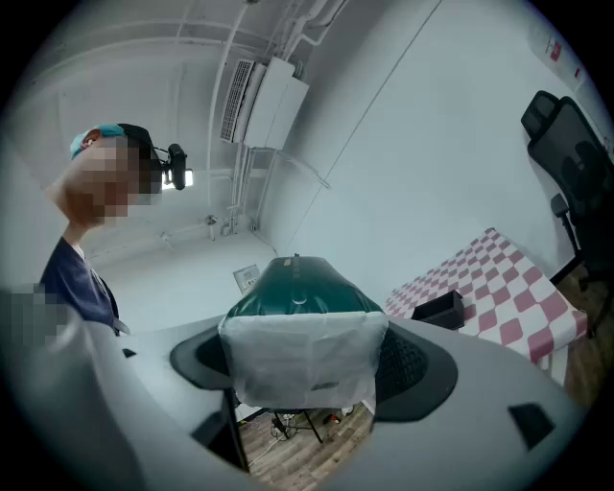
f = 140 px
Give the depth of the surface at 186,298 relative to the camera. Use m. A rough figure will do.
1.73 meters
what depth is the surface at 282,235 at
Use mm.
2480 millimeters
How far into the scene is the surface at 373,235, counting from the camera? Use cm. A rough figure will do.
132 centimeters
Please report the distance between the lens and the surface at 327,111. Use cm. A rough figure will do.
123 centimeters
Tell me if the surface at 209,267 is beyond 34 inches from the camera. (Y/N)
Y
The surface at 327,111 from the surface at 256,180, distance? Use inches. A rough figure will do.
59 inches
